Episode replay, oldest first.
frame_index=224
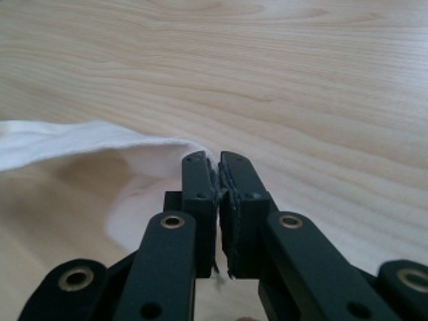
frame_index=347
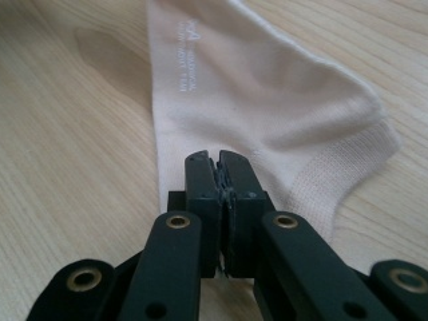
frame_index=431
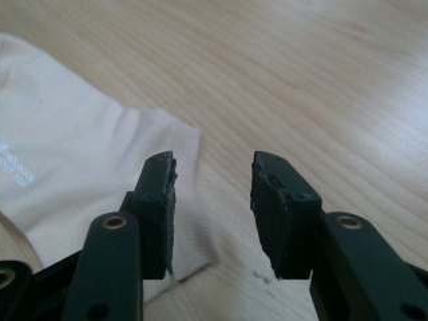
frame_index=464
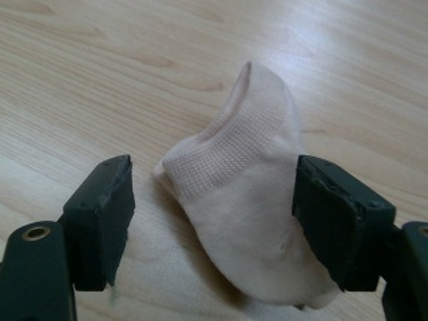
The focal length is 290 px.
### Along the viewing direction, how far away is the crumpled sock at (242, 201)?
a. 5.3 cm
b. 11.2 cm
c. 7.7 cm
b.

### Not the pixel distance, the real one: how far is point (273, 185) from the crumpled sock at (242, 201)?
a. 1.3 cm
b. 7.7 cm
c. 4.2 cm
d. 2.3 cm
a.

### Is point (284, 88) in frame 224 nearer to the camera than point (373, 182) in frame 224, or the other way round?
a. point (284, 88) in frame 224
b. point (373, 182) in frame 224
b.

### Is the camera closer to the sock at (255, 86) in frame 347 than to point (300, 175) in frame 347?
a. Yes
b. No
b.

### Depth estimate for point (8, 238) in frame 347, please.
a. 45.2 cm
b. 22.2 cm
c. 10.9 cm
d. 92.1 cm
c.

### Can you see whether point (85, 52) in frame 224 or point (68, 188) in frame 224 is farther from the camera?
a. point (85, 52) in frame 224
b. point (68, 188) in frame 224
a.

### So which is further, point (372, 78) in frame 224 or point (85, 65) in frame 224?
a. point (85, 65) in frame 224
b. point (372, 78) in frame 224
a.

